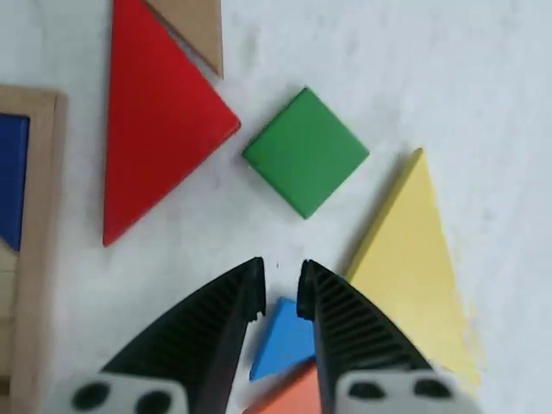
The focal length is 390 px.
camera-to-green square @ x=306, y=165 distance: 15.3 cm.
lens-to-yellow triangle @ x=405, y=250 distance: 15.9 cm.
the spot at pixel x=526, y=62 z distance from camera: 15.8 cm.
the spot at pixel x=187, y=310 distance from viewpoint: 9.8 cm.
